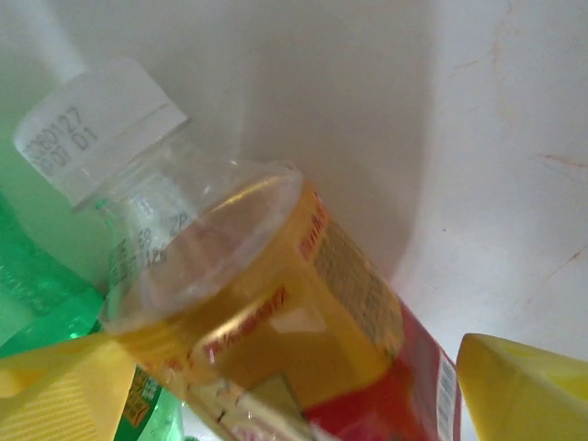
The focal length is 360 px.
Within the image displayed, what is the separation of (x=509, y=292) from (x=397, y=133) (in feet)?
0.26

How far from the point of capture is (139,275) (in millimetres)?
74

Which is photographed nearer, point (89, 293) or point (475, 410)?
point (475, 410)

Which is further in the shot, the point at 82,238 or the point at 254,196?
the point at 82,238

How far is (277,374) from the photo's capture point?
7.1cm

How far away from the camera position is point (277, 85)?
0.321 feet

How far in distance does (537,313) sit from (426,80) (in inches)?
4.16

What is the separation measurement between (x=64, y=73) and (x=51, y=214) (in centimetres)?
4.5

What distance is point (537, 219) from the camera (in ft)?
0.40

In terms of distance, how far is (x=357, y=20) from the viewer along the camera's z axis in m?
0.09

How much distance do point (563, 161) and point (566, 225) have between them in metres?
0.03

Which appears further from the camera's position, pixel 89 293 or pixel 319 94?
pixel 89 293

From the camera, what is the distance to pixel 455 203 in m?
0.12

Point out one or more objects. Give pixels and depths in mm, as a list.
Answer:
- green bottle [37,294]: 126 mm
- red-labelled bottle [276,312]: 70 mm

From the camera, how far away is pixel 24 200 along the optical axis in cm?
11.2

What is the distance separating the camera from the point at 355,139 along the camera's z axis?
0.11 metres

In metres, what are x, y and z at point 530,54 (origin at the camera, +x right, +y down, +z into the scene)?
(0.064, -0.044, 0.096)

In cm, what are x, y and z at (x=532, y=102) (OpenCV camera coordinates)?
(6.8, -3.4, 10.2)
